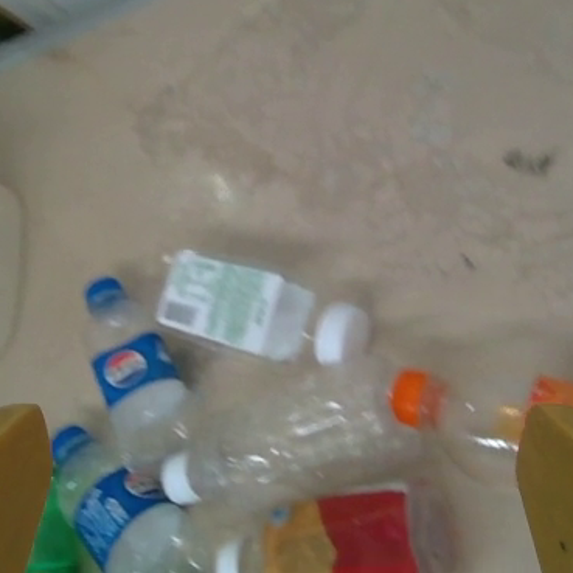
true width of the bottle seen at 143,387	5.0 cm
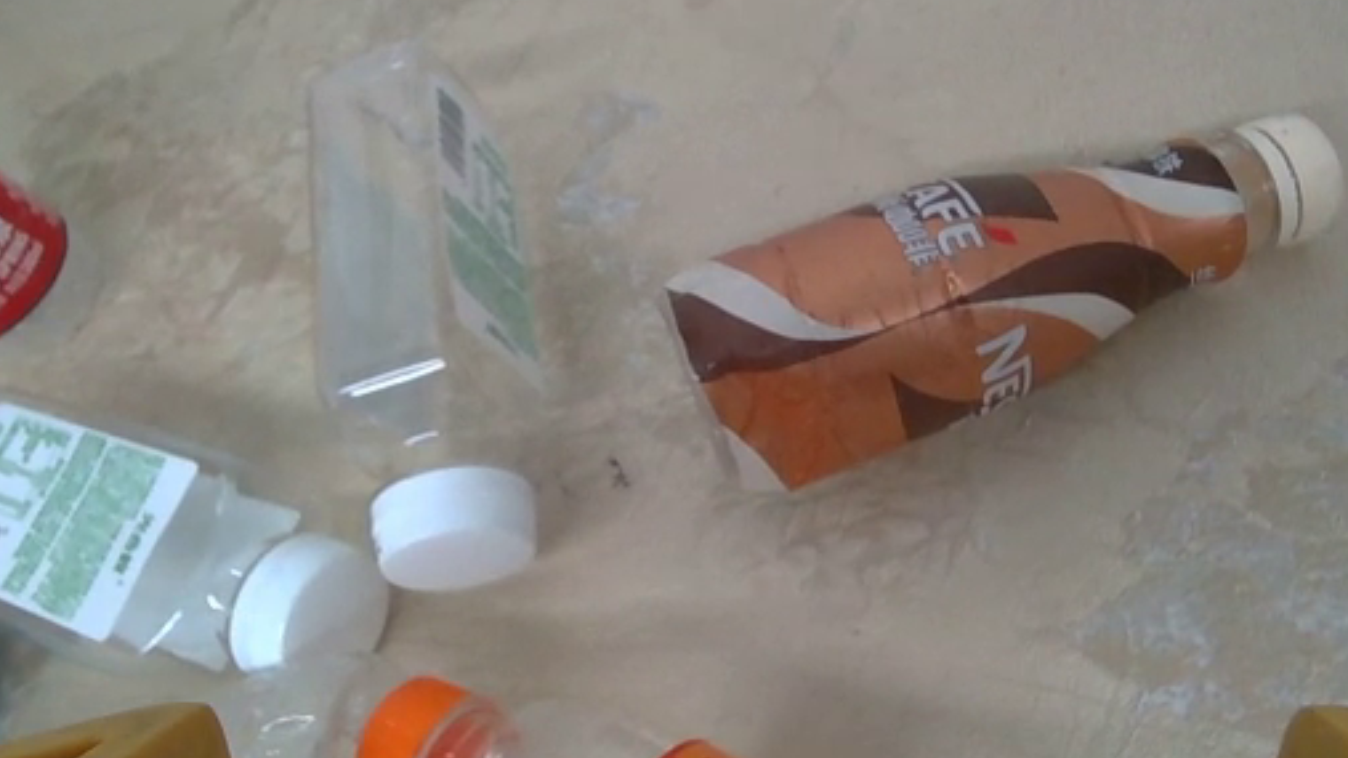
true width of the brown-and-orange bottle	5.1 cm
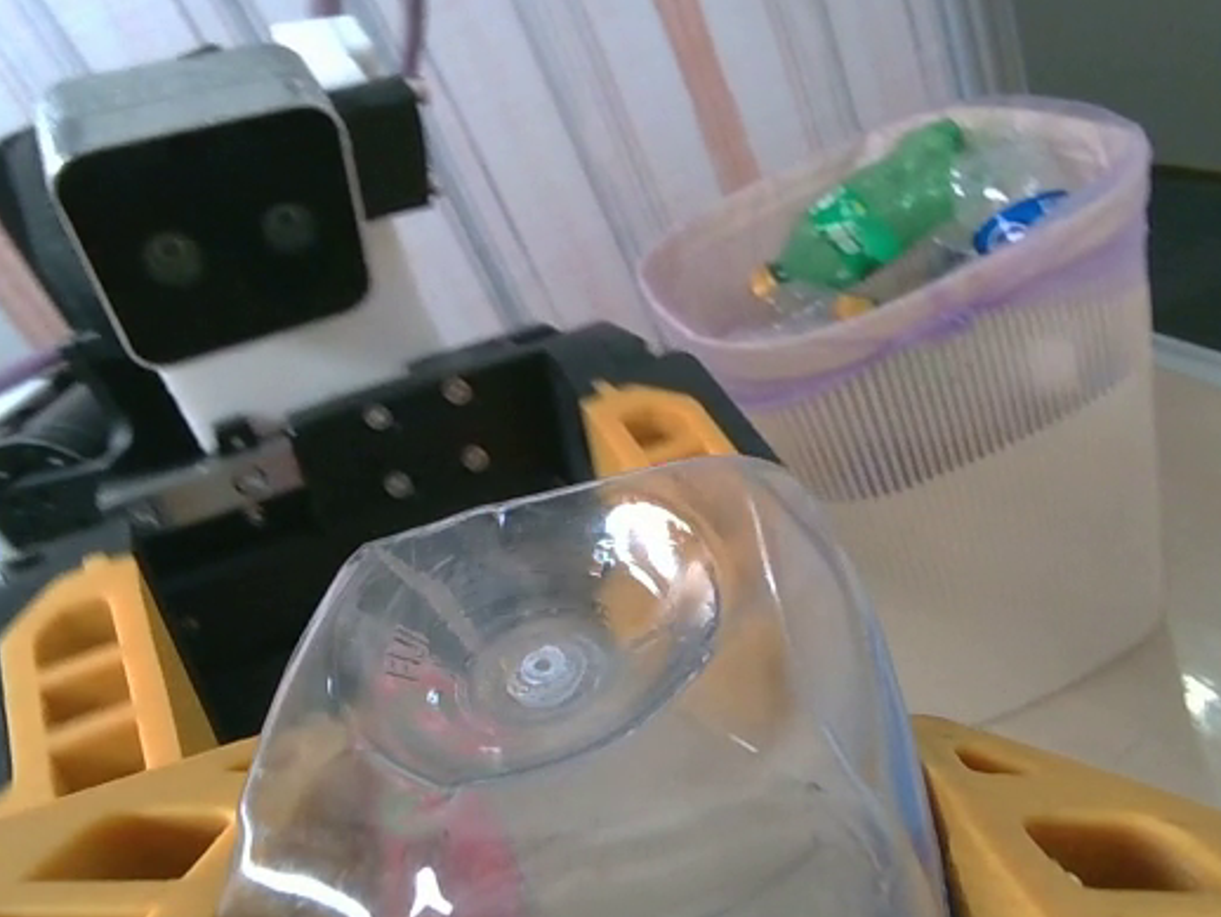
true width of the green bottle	5.6 cm
